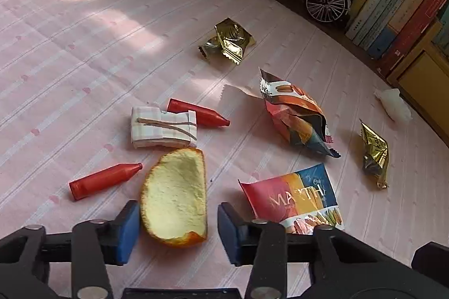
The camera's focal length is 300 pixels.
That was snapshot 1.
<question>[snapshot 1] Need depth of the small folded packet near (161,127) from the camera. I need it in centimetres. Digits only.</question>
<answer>19.0</answer>
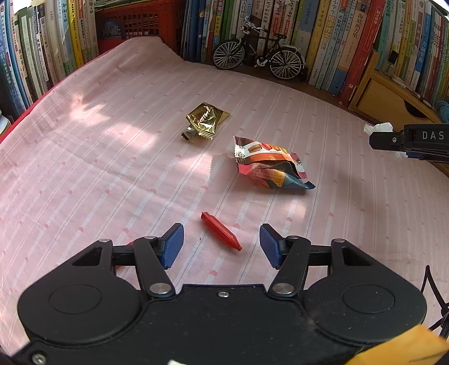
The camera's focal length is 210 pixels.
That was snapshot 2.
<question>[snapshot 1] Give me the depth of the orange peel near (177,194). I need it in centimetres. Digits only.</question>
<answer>15.7</answer>
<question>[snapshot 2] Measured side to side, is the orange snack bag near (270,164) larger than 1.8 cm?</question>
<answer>Yes</answer>
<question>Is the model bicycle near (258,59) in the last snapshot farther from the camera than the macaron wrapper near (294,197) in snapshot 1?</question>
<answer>Yes</answer>
